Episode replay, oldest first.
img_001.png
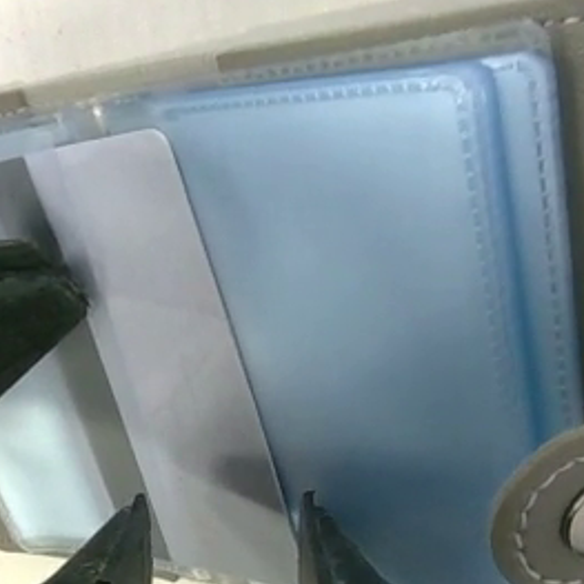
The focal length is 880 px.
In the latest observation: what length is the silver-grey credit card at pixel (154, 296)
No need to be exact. 86 mm
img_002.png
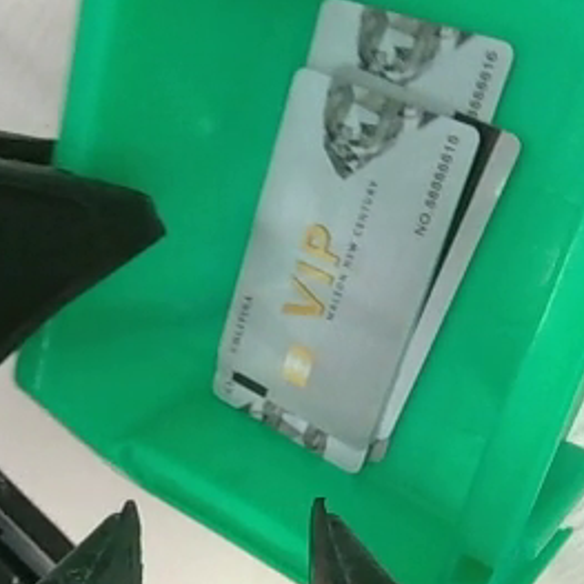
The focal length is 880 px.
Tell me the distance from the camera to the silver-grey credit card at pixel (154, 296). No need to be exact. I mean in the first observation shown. 147 mm
